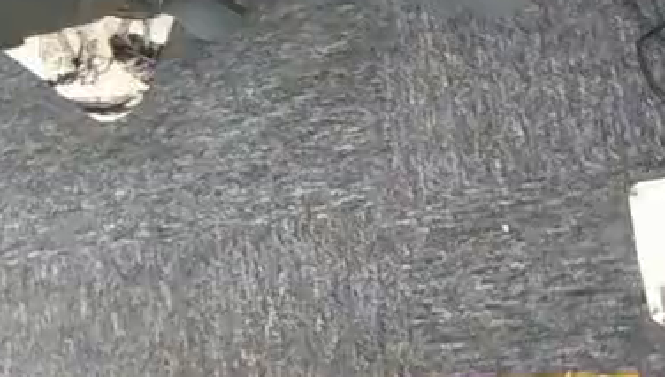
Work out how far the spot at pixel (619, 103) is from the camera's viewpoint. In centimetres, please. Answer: Approximately 62.8 cm
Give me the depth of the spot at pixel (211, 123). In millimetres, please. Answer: Approximately 748 mm
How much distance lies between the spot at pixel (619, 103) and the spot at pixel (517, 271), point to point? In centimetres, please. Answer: Approximately 16.3 cm
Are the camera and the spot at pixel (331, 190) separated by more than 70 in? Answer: No
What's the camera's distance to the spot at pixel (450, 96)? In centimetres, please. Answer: Approximately 67.5 cm
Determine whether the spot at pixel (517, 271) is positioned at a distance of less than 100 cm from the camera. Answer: Yes
